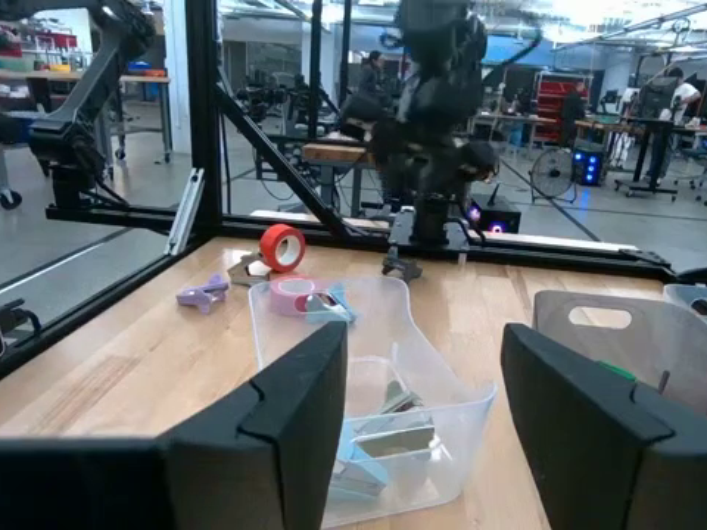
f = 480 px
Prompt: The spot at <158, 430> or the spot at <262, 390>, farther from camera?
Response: The spot at <158, 430>

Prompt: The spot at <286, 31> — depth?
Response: Around 395.4 cm

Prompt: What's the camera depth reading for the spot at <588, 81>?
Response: Around 448.2 cm

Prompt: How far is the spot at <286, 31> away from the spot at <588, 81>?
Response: Around 287.9 cm

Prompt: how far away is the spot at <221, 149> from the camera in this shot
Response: Around 78.7 cm

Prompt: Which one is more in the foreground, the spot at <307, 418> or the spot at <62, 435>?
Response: The spot at <307, 418>

